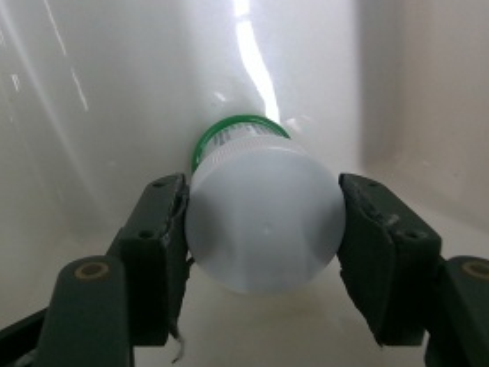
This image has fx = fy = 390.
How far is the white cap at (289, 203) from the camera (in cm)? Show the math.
True size: about 3.6 cm
Endpoints: (188, 203), (344, 203)
Size in pixels = 344 - 188 = 156 px
Distance = focal length * true size / size in pixels = 390 * 3.6 / 156 = 9.0 cm
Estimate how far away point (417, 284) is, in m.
0.071
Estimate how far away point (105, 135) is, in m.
0.147
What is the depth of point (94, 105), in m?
0.142
